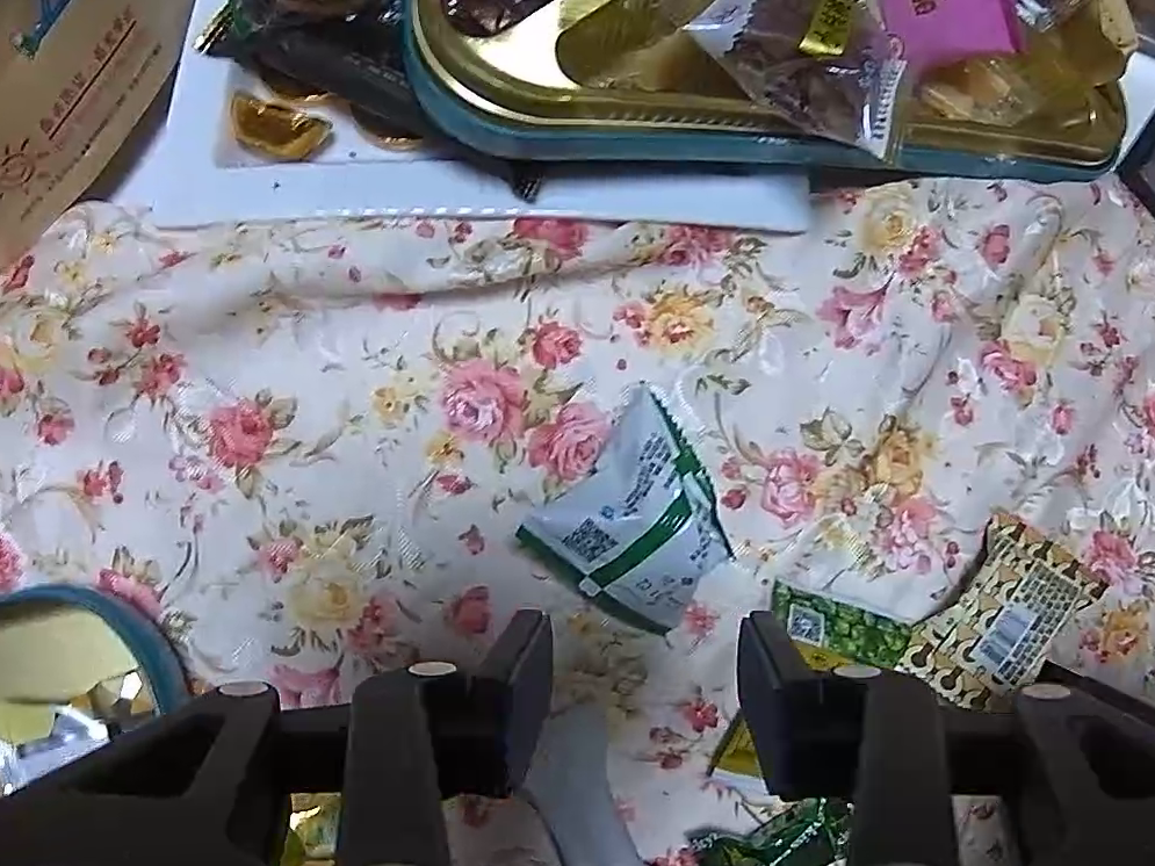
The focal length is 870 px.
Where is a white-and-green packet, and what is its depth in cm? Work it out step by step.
Pixel: (632, 526)
Opposite edges: (590, 469), (710, 572)
Size in pixels = sqrt((710 - 590)^2 + (572 - 469)^2) = 158 px
Actual size: about 4.6 cm
Distance from the camera = focal length * actual size / size in pixels = 870 * 4.6 / 158 = 25.3 cm
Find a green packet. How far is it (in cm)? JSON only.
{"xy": [835, 630], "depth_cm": 27.1}
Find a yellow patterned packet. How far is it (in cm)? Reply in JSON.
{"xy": [1009, 630], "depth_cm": 29.2}
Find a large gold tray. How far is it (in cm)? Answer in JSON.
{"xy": [759, 120], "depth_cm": 25.7}
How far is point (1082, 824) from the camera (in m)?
0.06
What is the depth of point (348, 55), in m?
0.25
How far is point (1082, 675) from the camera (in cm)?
29.9
